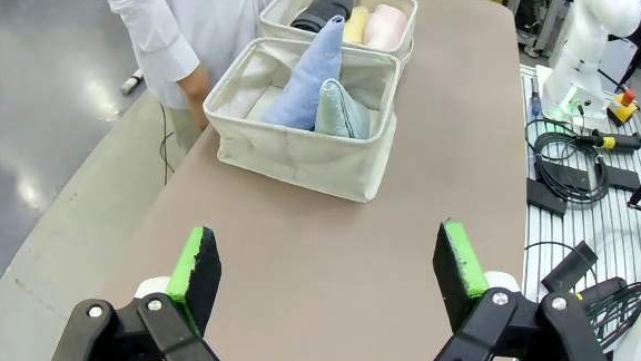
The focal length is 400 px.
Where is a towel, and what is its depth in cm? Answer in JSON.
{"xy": [342, 116], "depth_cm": 55.1}
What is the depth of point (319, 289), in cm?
53.2
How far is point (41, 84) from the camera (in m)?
2.196
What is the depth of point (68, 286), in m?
1.320
